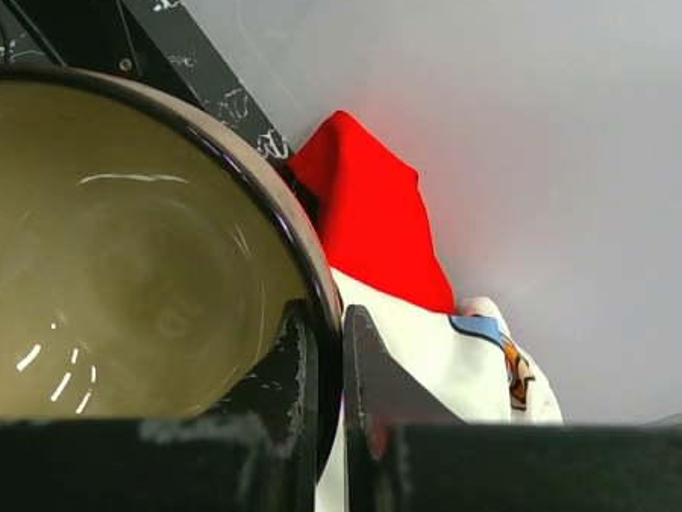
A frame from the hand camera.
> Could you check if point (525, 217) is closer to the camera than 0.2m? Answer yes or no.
no
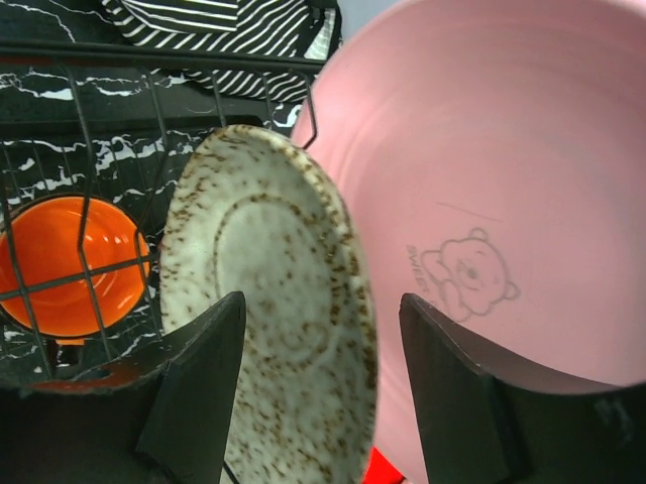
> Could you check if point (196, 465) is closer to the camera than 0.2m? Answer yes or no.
yes
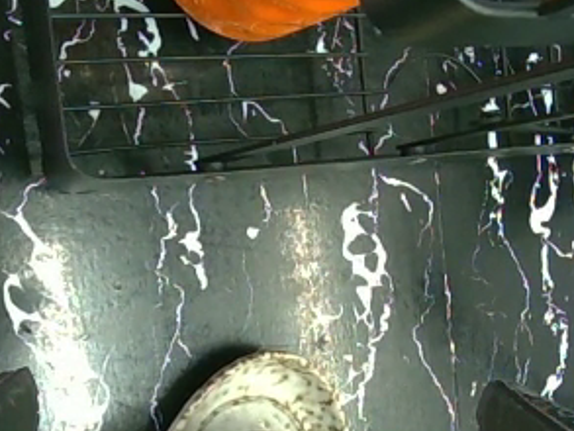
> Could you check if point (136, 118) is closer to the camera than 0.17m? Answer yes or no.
no
